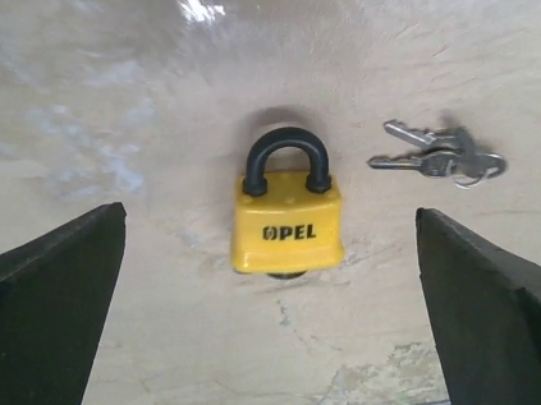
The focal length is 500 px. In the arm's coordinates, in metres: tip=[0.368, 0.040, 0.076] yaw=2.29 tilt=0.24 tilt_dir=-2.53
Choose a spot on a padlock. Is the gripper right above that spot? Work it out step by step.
Padlock: pixel (289, 210)
Going straight down, the gripper lands at: (269, 105)
Offset right in the picture ≈ 0.007 m
Offset up in the picture ≈ -0.034 m
Picture right, in the arm's axes = (cos(yaw), sin(yaw)) = (cos(2.29), sin(2.29)) = (-0.659, 0.752)
Picture up, in the arm's axes = (-sin(yaw), cos(yaw)) = (-0.752, -0.659)
Move = offset right * picture right + offset up * picture up = 0.007 * (-0.659, 0.752) + (-0.034) * (-0.752, -0.659) = (0.021, 0.028) m
Goal = tip + move = (0.368, 0.040) + (0.021, 0.028) = (0.389, 0.068) m
Length of the move = sqrt(0.021^2 + 0.028^2) = 0.035 m
Lined up (within 0.02 m)? 0.035 >= 0.02, so no
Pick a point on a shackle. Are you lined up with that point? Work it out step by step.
Shackle: pixel (278, 139)
Going straight down, the gripper lands at: (269, 105)
Offset right in the picture ≈ 0.003 m
Offset up in the picture ≈ -0.009 m
Picture right, in the arm's axes = (cos(yaw), sin(yaw)) = (cos(2.29), sin(2.29)) = (-0.659, 0.752)
Picture up, in the arm's axes = (-sin(yaw), cos(yaw)) = (-0.752, -0.659)
Move = offset right * picture right + offset up * picture up = 0.003 * (-0.659, 0.752) + (-0.009) * (-0.752, -0.659) = (0.005, 0.008) m
Goal = tip + move = (0.368, 0.040) + (0.005, 0.008) = (0.373, 0.048) m
Length of the move = sqrt(0.005^2 + 0.008^2) = 0.009 m
Lined up (within 0.02 m)? 0.009 < 0.02, so yes
